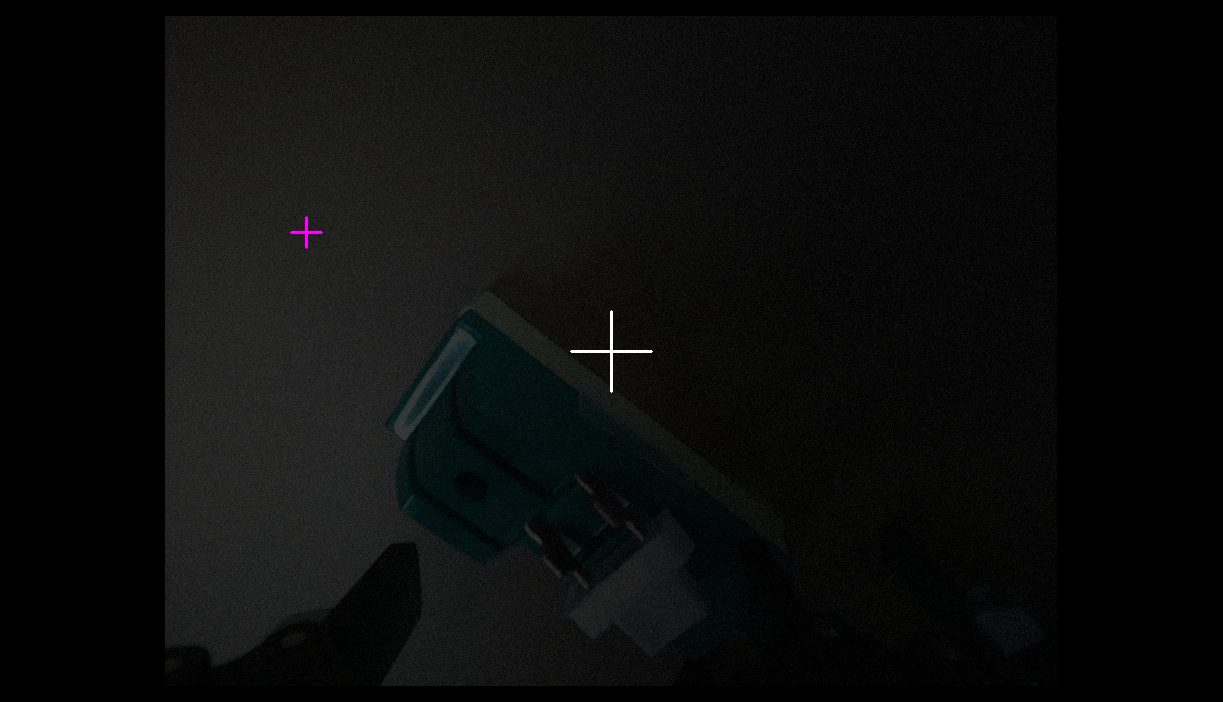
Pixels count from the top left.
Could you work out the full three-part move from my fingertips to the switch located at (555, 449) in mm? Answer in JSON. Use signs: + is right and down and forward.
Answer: {"right_mm": -3, "down_mm": -41, "forward_mm": -31}
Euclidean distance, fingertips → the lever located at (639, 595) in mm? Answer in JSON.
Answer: {"value_mm": 31}
